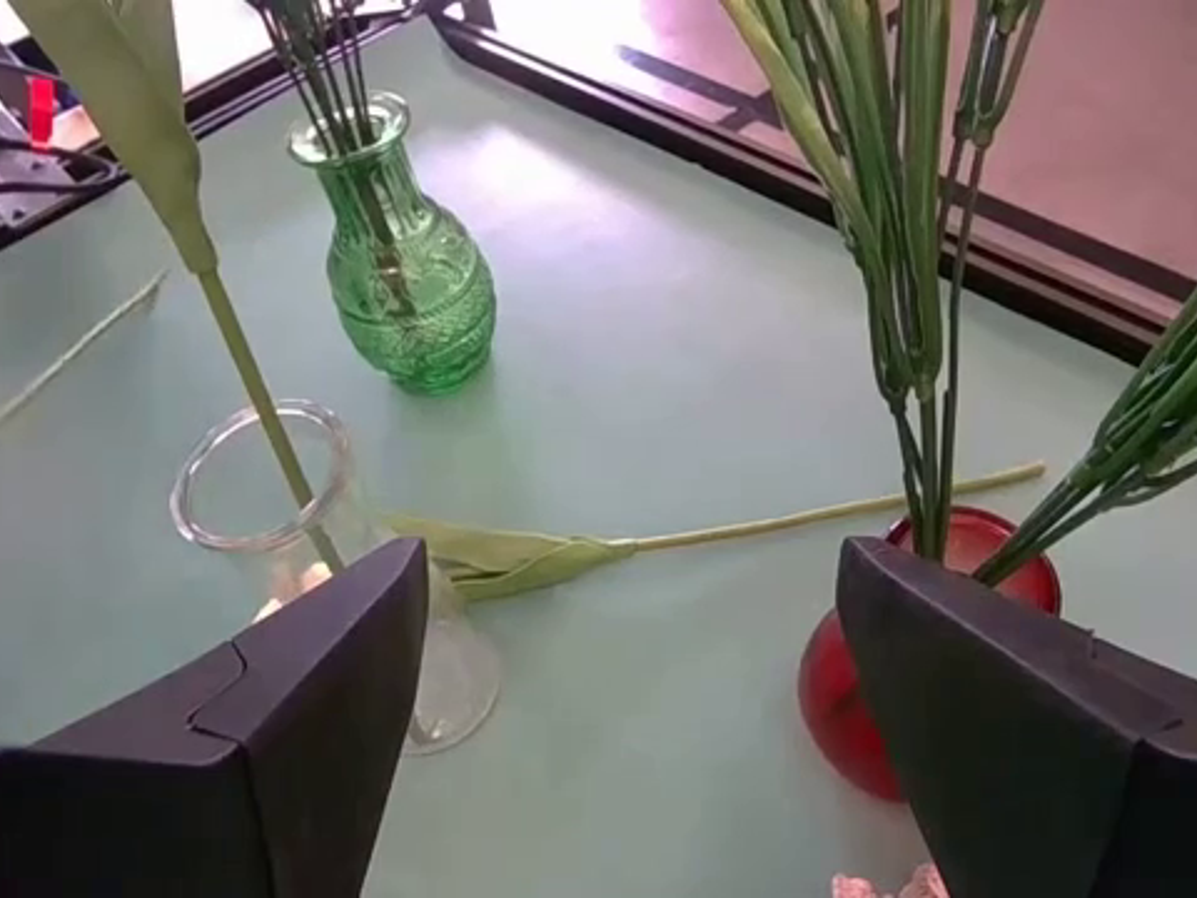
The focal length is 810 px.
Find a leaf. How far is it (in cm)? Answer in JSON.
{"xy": [499, 562], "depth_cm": 31.8}
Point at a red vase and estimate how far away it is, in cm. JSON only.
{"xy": [839, 722], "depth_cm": 24.9}
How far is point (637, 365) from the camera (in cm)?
38.9
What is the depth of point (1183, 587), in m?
0.284
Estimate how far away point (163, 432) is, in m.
0.411
